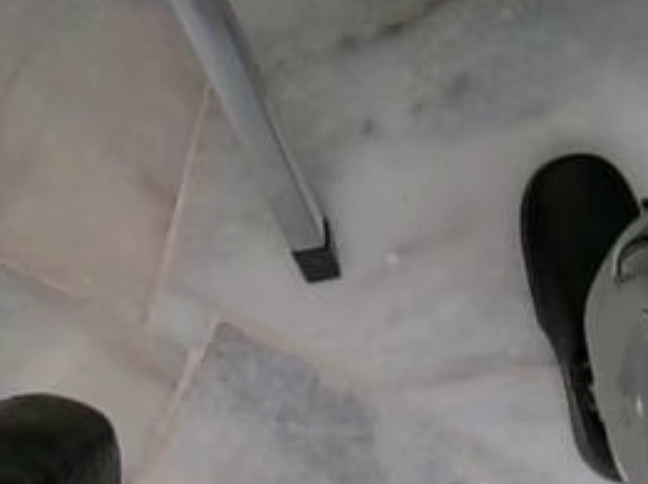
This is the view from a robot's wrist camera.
The distance of the surface at (301,395) from the surface at (85,383) is about 5.4 in.
The distance from the camera to the surface at (301,395) is 23.9 in.
Relative to the camera, the surface at (333,420) sits at a depth of 23.8 in.
The segment joining the surface at (646,155) and the surface at (333,420) has a length of 9.4 in.
The surface at (381,137) is at a depth of 23.5 in.
The surface at (85,383) lies at roughly 24.6 in from the camera.
Taking depth into account, the surface at (631,135) and the surface at (381,137) are 5.6 in apart.
